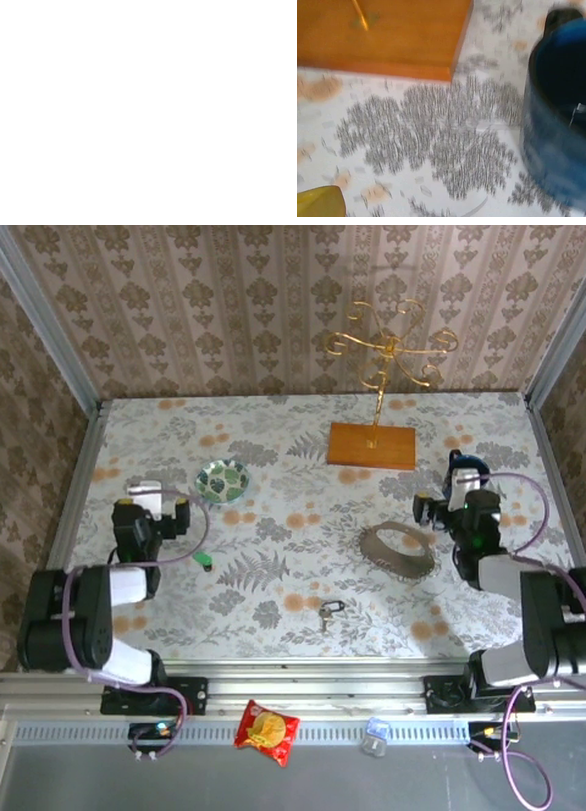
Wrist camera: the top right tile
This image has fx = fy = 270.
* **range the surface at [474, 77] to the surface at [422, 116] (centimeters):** 5.9
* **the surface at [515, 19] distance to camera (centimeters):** 28.0
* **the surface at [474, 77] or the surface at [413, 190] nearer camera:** surface at [413, 190]
